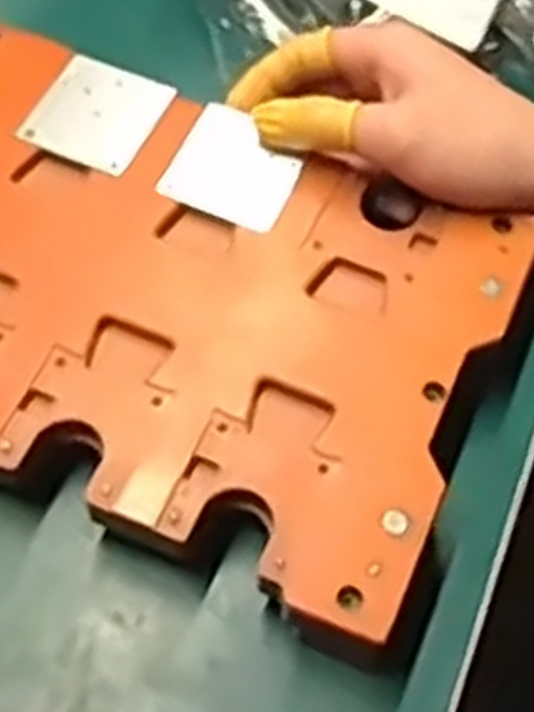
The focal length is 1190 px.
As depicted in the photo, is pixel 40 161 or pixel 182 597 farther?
pixel 40 161

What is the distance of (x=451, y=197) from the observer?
0.435m

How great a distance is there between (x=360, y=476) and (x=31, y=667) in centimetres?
11.9

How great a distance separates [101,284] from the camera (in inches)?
16.88

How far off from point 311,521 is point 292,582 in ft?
0.066

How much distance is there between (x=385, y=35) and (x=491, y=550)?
0.637 ft

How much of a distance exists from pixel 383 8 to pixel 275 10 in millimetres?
57

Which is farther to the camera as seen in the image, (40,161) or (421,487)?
(40,161)

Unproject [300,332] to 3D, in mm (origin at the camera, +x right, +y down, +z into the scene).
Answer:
(12, -8, 418)

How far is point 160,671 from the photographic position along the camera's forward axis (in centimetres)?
40.0

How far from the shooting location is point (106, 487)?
15.47 inches

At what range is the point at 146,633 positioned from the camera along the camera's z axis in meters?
0.405

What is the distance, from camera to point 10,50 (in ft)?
1.573

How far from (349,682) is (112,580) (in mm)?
84

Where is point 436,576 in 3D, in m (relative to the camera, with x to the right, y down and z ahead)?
(0.058, 0.074, 0.411)

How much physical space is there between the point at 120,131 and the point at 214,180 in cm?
4.3

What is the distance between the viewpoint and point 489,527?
0.413 metres

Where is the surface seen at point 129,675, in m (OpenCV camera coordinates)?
(-0.042, 0.100, 0.399)

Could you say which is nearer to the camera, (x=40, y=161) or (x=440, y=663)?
(x=440, y=663)

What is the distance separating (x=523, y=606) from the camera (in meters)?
0.674

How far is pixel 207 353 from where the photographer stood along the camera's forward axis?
1.365 ft
